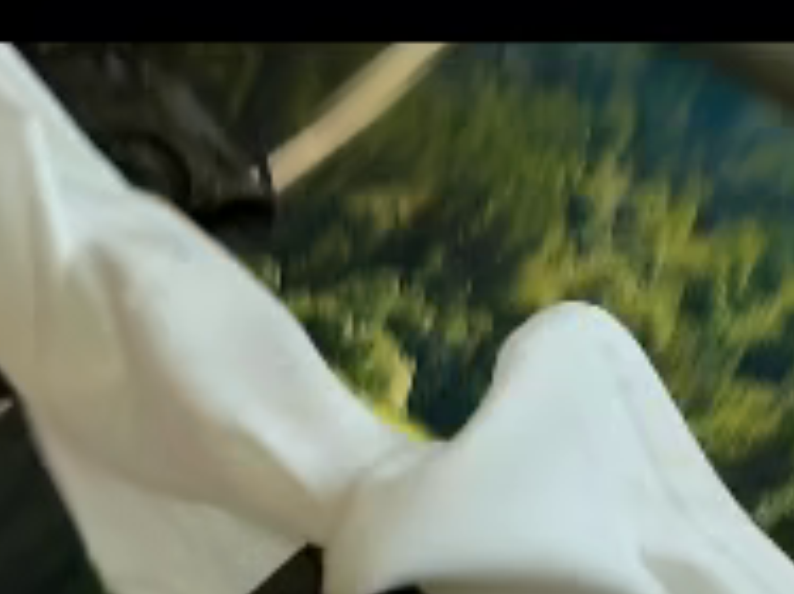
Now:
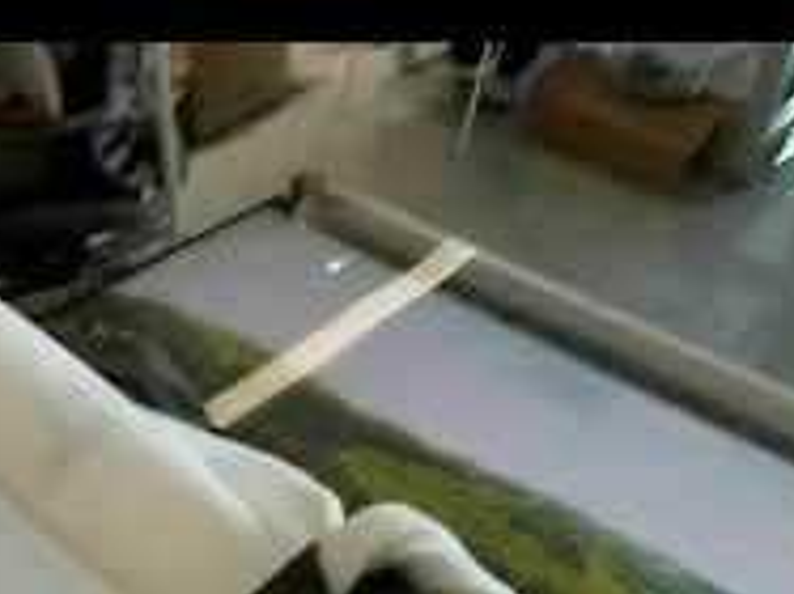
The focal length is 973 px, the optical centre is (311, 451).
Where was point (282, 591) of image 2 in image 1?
on the gripper
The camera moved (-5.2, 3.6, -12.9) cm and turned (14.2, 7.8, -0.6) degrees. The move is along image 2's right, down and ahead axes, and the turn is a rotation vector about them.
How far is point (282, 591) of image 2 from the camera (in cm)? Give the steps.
In image 1: it moves with the camera, so can't triangulate
Estimated depth ≈ 14.4 cm
